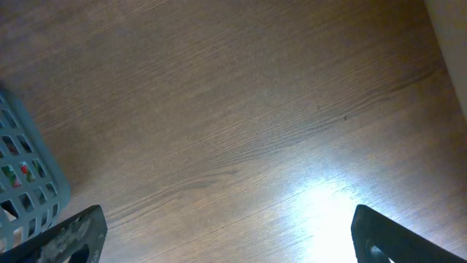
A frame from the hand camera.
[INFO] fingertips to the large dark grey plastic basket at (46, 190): 32.1 centimeters
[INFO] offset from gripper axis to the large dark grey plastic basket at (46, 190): 24.1 centimeters to the left, then 12.5 centimeters down
